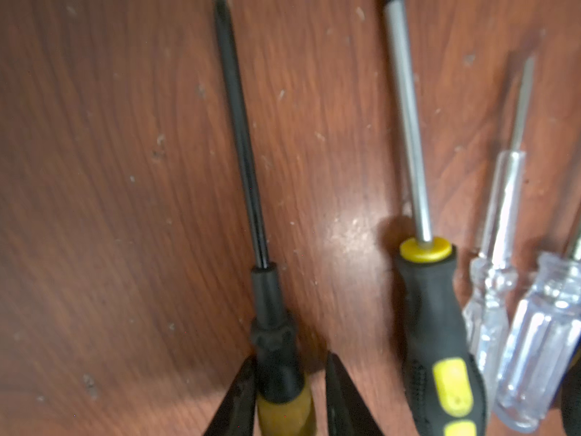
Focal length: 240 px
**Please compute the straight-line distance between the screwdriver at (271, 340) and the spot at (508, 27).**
It comes to 4.3in.

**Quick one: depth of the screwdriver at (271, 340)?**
That's 3.0in.

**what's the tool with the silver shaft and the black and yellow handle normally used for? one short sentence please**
it's used for tightening or loosening screws.

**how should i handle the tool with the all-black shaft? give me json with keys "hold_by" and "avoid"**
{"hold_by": "the handle", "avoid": "pointing the tip at anyone"}

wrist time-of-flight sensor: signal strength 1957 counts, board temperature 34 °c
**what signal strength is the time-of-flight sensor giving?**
1957 counts

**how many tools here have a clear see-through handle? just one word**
two

